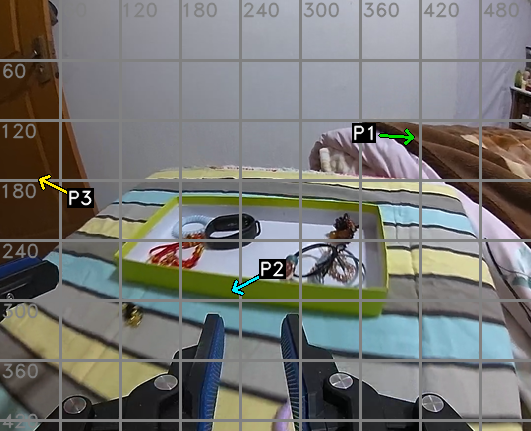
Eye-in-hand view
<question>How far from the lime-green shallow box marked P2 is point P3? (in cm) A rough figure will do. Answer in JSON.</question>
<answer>{"estimate_cm": 112}</answer>
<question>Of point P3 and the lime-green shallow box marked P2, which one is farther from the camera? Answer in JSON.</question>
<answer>{"estimate": "point P3"}</answer>
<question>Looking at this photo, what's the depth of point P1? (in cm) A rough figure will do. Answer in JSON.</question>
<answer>{"estimate_cm": 67}</answer>
